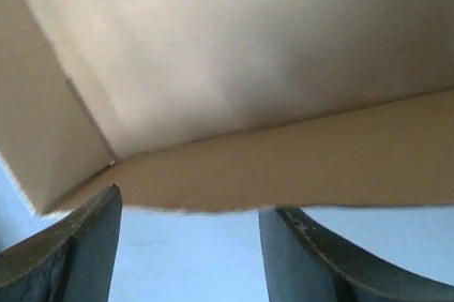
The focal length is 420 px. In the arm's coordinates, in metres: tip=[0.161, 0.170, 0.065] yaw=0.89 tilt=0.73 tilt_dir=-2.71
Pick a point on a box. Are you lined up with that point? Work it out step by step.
Box: at (211, 44)
Going straight down, the gripper lands at: (227, 165)
Gap right in the picture: about -0.031 m
Gap up in the picture: about 0.032 m
Picture right, in the arm's axes = (cos(yaw), sin(yaw)) = (cos(0.89), sin(0.89)) = (0.629, 0.777)
Picture up, in the arm's axes = (-sin(yaw), cos(yaw)) = (-0.777, 0.629)
Move = gap right * picture right + gap up * picture up = -0.031 * (0.629, 0.777) + 0.032 * (-0.777, 0.629) = (-0.044, -0.004) m
Goal = tip + move = (0.161, 0.170) + (-0.044, -0.004) = (0.117, 0.166) m
Length of the move = sqrt((-0.044)^2 + (-0.004)^2) = 0.044 m
Lined up (within 0.02 m)? 0.044 >= 0.02, so no
